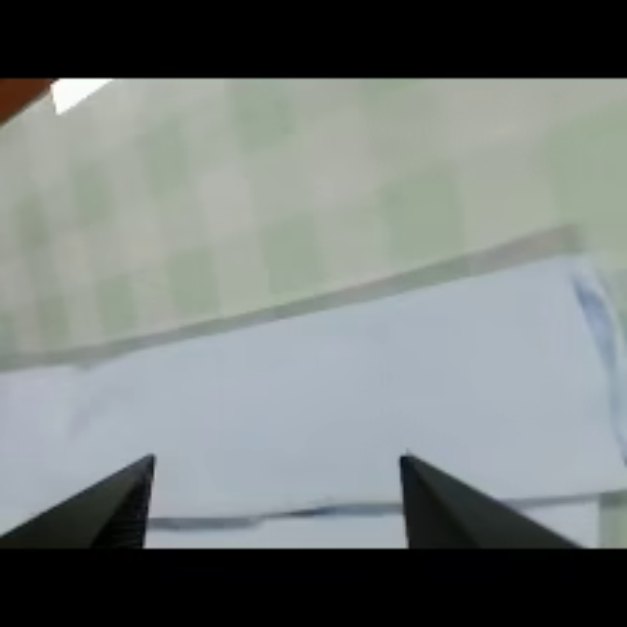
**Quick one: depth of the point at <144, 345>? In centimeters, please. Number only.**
44.4

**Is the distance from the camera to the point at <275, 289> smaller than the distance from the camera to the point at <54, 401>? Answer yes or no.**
yes

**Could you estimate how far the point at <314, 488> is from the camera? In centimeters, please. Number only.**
37.5

